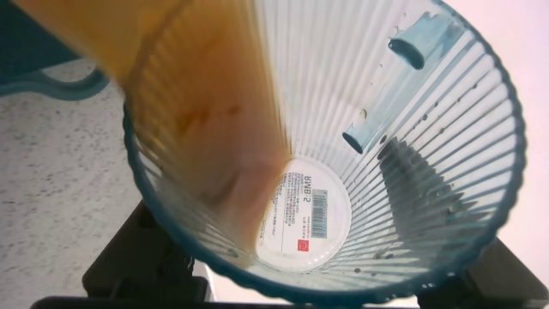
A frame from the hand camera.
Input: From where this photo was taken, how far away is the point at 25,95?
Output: 7.9 inches.
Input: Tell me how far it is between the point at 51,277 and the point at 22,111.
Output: 6.4 inches.
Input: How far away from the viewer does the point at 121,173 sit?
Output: 12.1 inches.
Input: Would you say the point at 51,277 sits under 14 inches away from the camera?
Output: Yes.
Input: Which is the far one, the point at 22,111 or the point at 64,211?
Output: The point at 64,211.
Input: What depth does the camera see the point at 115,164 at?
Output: 11.6 inches.
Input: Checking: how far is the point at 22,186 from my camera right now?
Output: 8.5 inches.
